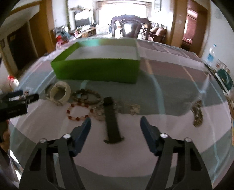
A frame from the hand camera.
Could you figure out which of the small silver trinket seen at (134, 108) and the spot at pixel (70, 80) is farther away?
The spot at pixel (70, 80) is further.

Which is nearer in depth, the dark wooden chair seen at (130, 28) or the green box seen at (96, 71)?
The green box, by the look of it.

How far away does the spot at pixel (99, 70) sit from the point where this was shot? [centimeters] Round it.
The depth is 23 centimeters.

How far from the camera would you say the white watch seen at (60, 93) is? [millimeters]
It's about 228 millimeters away.

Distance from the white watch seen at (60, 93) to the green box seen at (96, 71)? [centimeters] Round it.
Estimated: 13 centimeters.

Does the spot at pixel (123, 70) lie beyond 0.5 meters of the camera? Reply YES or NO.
NO

